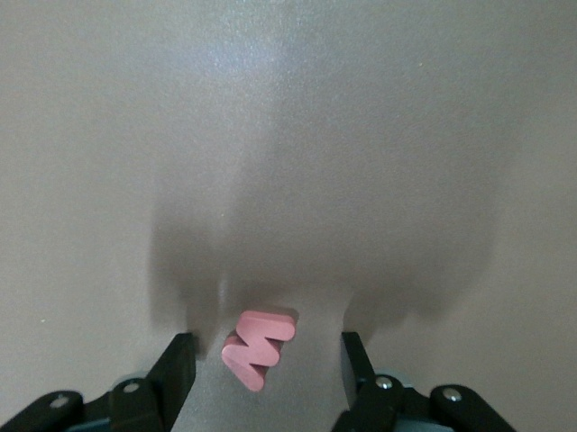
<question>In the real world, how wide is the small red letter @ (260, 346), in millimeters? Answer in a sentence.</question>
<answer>Width-wise, the small red letter @ (260, 346) comes in at 23 millimeters.</answer>
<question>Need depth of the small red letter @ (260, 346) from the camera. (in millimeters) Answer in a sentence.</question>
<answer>The distance between the lens and the small red letter @ (260, 346) is 152 millimeters.</answer>
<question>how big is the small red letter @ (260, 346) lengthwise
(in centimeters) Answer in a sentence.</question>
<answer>The physical length of the small red letter @ (260, 346) comes to roughly 3.5 centimeters.</answer>
